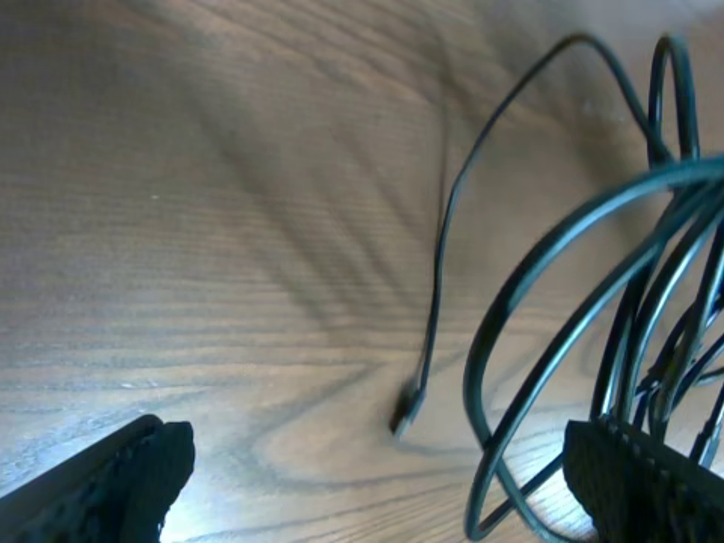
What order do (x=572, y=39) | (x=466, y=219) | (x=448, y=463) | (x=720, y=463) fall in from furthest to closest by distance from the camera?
(x=720, y=463), (x=572, y=39), (x=466, y=219), (x=448, y=463)

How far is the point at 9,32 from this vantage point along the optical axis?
8.43 inches

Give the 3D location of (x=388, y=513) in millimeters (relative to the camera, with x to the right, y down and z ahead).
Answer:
(17, 156, 314)

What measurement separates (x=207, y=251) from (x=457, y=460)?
0.230m

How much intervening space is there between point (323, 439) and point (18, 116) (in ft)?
0.723

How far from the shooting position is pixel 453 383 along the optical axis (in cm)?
35.3

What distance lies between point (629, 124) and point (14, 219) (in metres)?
0.574

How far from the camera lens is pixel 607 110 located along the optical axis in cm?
51.0

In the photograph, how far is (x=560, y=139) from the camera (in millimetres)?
453

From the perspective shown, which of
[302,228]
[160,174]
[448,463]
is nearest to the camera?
[160,174]

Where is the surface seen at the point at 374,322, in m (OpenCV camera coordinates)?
(0.009, 0.032, 0.316)

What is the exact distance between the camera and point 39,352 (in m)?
0.213

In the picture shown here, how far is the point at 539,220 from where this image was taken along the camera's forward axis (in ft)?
1.397

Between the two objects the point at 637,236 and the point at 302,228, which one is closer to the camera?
the point at 302,228

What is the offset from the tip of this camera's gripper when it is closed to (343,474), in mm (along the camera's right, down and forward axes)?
(-14, 89, 201)

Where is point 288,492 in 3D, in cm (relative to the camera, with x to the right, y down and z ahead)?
(-4.1, 12.4, 27.5)

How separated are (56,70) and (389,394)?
25.0 centimetres

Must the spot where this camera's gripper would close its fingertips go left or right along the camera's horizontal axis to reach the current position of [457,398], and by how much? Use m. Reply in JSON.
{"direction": "right", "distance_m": 0.067}

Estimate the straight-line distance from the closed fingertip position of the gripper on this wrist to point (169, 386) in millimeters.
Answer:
177

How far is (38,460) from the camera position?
210mm

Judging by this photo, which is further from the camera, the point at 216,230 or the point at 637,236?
the point at 637,236

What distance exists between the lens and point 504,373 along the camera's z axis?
1.265 feet

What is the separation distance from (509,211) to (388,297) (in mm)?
147

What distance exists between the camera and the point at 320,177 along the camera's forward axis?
299mm

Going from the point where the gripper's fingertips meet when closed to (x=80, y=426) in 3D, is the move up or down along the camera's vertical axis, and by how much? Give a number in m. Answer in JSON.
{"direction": "down", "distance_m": 0.035}

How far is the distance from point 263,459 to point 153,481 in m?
0.190

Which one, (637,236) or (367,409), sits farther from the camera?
(637,236)
